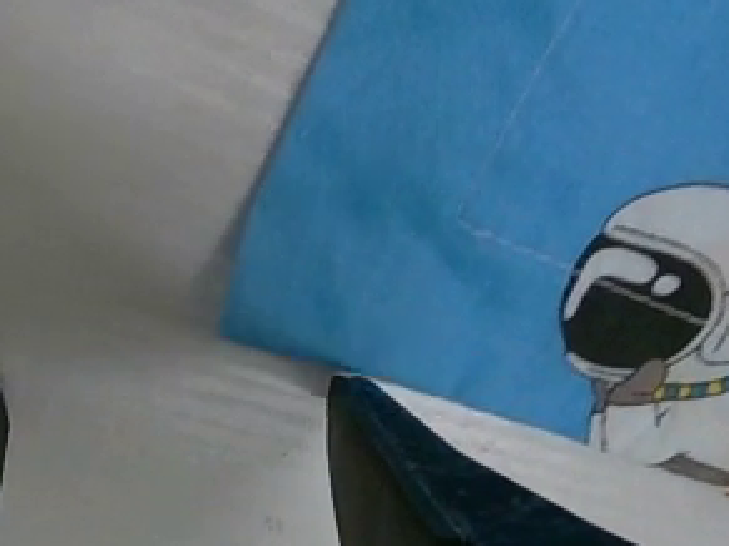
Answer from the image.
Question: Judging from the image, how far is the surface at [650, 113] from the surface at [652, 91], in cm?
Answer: 0.3

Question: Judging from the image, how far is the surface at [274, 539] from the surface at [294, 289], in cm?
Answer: 4.9

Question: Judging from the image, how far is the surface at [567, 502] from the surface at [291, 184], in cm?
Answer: 7.5

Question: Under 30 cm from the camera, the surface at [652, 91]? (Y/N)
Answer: Y

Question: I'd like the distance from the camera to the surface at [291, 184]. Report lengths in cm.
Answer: 13.4

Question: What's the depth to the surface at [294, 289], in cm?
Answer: 14.1

